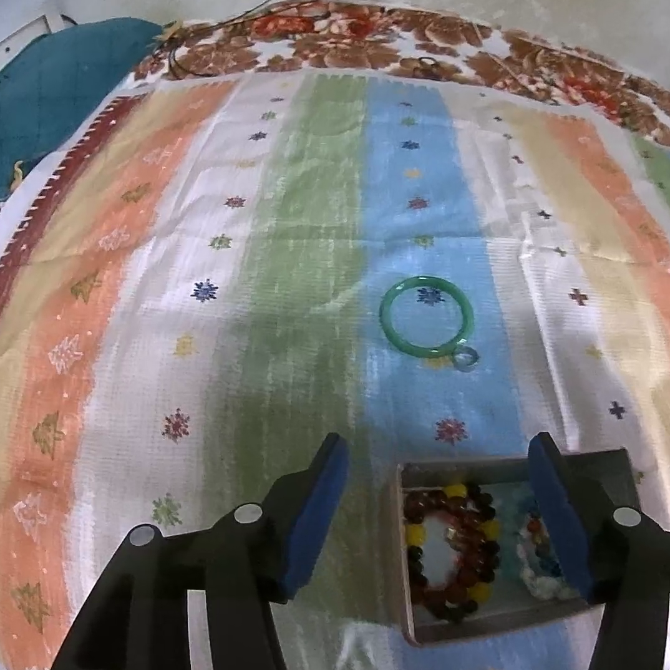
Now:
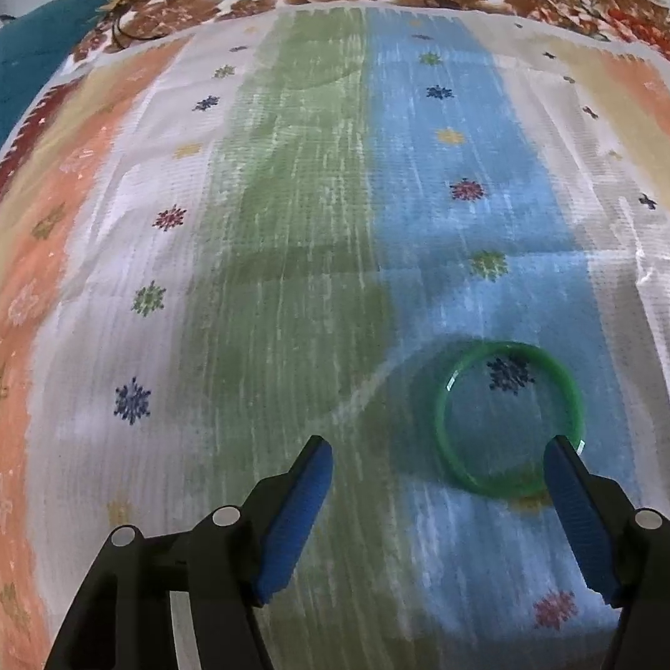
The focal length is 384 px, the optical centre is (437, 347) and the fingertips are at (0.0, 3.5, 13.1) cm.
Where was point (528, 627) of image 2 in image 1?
[431, 437]
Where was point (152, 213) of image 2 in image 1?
[222, 197]
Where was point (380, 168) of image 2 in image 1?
[368, 188]
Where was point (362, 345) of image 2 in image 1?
[347, 274]
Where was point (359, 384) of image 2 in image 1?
[343, 291]
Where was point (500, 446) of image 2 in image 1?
[420, 329]
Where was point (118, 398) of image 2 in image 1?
[195, 288]
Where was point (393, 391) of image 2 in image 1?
[362, 296]
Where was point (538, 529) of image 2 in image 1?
[439, 378]
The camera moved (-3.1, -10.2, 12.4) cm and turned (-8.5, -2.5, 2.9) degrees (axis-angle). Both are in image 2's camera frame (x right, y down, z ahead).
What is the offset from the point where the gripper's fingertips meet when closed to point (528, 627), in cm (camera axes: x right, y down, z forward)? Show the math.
Same point in image 1: (431, 437)
Lens distortion: too large to triangulate
Depth ≈ 13.5 cm
Right of the camera ≈ 4.1 cm
Down from the camera ≈ 12.5 cm
From the fingertips = (right, down, depth) − fingertips = (4.1, 12.5, 13.5) − (0.0, 3.5, 13.1) = (4.1, 9.0, 0.4) cm
Between the fingers? no
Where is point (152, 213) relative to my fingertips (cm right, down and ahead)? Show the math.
Same point in image 1: (222, 197)
Lens distortion: too large to triangulate
Depth ≈ 18.1 cm
Right of the camera ≈ -17.9 cm
Down from the camera ≈ -8.5 cm
From the fingertips = (right, down, depth) − fingertips = (-17.9, -8.5, 18.1) − (0.0, 3.5, 13.1) = (-17.9, -12.0, 5.0) cm
Between the fingers? no
